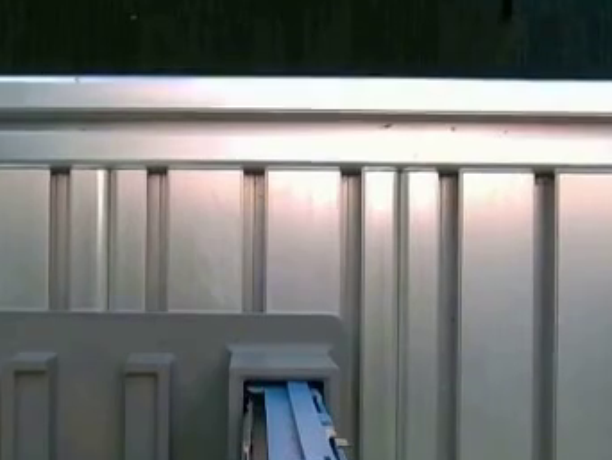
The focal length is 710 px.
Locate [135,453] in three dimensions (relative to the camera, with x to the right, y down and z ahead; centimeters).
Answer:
(-6.6, 8.6, 26.7)

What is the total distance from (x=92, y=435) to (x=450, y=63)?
966 millimetres

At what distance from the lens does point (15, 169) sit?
0.281 m

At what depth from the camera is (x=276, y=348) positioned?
0.898 ft

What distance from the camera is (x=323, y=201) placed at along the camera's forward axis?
0.953 ft

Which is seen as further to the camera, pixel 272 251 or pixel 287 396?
pixel 272 251

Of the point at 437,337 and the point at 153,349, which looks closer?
the point at 153,349

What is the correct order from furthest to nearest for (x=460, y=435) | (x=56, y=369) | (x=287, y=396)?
(x=460, y=435) → (x=56, y=369) → (x=287, y=396)

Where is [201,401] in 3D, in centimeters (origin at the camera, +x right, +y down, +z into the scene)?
(-4.1, 6.7, 27.4)

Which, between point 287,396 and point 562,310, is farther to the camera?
point 562,310

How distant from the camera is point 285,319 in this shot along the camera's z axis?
11.07 inches

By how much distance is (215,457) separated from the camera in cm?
27.5

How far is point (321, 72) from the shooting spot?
110.8 cm

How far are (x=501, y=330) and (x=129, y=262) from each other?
0.154 m

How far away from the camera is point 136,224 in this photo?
0.284m

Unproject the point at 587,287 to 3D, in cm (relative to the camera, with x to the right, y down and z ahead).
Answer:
(11.5, 2.4, 29.8)

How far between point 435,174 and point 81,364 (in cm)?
16.1

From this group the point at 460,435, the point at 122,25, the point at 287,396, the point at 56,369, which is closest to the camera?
the point at 287,396

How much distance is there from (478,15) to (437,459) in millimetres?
961

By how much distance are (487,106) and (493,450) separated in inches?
5.54

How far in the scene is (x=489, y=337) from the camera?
29.5cm

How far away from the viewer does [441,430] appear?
0.292 metres

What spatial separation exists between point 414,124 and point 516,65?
0.907 m
